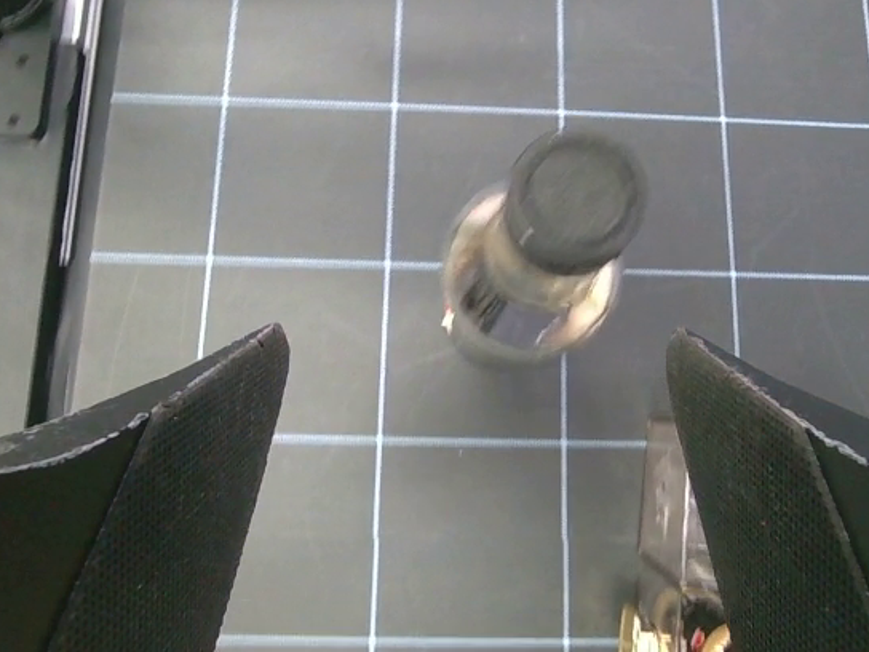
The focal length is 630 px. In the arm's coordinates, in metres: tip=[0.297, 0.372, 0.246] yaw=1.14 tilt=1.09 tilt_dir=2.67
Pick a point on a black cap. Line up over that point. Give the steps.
Black cap: at (577, 184)
Where the gripper would land: (452, 381)
Offset right in the picture ≈ 0.021 m
Offset up in the picture ≈ 0.033 m
Picture right, in the arm's axes = (cos(yaw), sin(yaw)) = (cos(1.14), sin(1.14)) = (0.418, 0.909)
Picture up, in the arm's axes = (-sin(yaw), cos(yaw)) = (-0.909, 0.418)
Move = offset right × picture right + offset up × picture up = 0.021 × (0.418, 0.909) + 0.033 × (-0.909, 0.418) = (-0.021, 0.033) m
New position = tip + move = (0.297, 0.372) + (-0.021, 0.033) = (0.276, 0.405) m
Length of the move = √((-0.021)² + 0.033²) = 0.039 m
Lined up already (within 0.02 m)? 0.039 ≥ 0.02, so no
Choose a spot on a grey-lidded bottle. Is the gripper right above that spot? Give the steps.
Grey-lidded bottle: at (532, 267)
Where the gripper would land: (452, 381)
Offset right in the picture ≈ 0.013 m
Offset up in the picture ≈ 0.017 m
Picture right, in the arm's axes = (cos(yaw), sin(yaw)) = (cos(1.14), sin(1.14)) = (0.418, 0.909)
Picture up, in the arm's axes = (-sin(yaw), cos(yaw)) = (-0.909, 0.418)
Move = offset right × picture right + offset up × picture up = 0.013 × (0.418, 0.909) + 0.017 × (-0.909, 0.418) = (-0.010, 0.019) m
New position = tip + move = (0.297, 0.372) + (-0.010, 0.019) = (0.287, 0.391) m
Length of the move = √((-0.010)² + 0.019²) = 0.021 m
Lined up (within 0.02 m)? 0.021 ≥ 0.02, so no
